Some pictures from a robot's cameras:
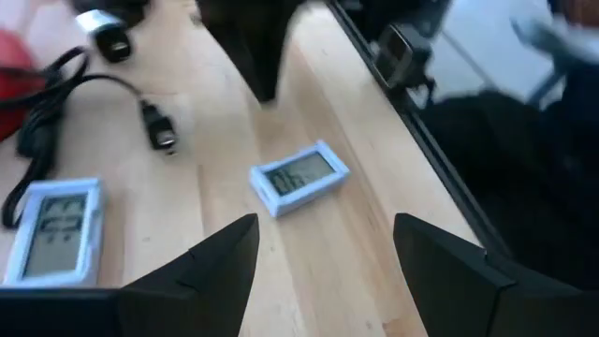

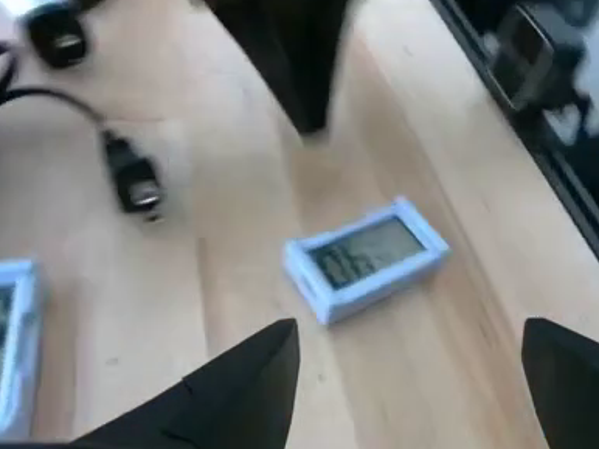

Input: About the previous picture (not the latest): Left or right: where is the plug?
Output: left
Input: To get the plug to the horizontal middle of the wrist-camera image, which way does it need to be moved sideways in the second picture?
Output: right
